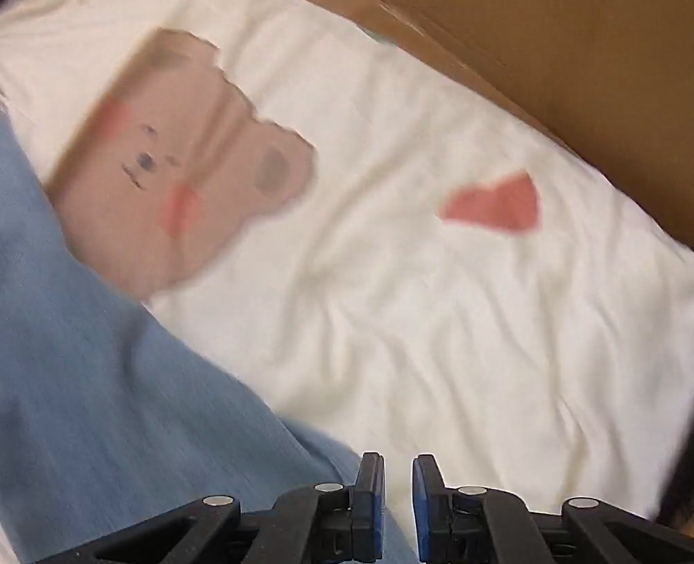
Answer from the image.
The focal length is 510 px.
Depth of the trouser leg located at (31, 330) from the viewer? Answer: 0.263m
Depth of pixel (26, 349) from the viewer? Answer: 0.260m
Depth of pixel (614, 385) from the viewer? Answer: 0.302m
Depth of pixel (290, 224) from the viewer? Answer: 0.333m
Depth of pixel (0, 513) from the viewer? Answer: 0.222m
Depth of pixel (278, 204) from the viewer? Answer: 0.338m
